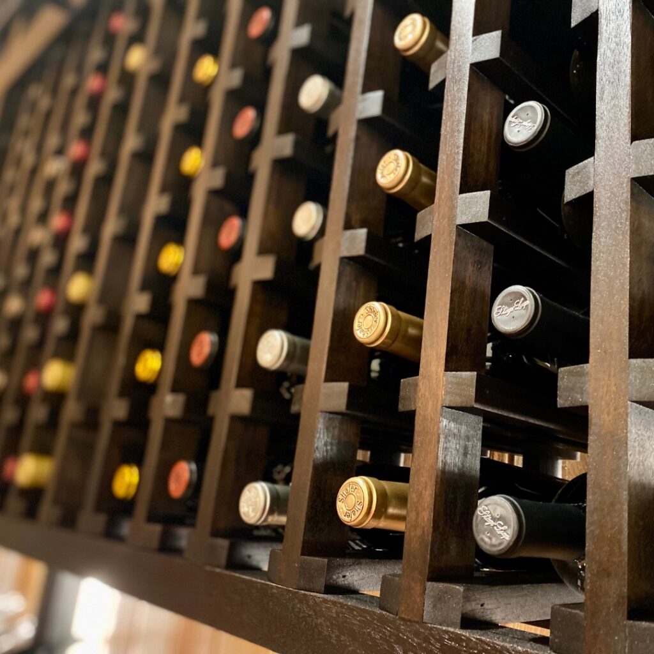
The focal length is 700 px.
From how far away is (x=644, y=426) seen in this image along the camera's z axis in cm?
41

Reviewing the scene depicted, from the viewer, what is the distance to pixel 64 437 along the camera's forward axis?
39.6 inches

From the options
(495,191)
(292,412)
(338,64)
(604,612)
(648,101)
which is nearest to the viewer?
(604,612)

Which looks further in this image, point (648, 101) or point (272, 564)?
point (272, 564)

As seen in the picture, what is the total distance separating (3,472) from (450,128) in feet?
3.29

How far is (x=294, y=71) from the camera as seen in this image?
803mm

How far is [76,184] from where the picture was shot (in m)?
1.27

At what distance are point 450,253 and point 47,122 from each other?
4.23 ft

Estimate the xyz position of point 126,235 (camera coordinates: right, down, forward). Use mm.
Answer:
(-300, -136, 1050)

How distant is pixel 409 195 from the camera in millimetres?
604

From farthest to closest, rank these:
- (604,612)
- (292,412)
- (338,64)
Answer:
(338,64) → (292,412) → (604,612)

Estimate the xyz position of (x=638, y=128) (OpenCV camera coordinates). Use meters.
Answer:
(0.20, -0.13, 0.45)

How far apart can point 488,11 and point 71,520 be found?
32.5 inches

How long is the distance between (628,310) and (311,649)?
0.34m

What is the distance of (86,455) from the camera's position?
1.02m

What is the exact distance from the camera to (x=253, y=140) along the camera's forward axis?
0.94m

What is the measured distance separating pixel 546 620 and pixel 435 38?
1.64 feet

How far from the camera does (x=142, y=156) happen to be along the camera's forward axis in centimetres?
108

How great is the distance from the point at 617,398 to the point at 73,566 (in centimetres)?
73

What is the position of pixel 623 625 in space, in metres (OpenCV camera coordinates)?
(0.16, 0.16, 0.38)

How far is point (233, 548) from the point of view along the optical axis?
0.67 metres

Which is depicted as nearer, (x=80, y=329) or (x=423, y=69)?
(x=423, y=69)

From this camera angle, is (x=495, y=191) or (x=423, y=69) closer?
(x=495, y=191)
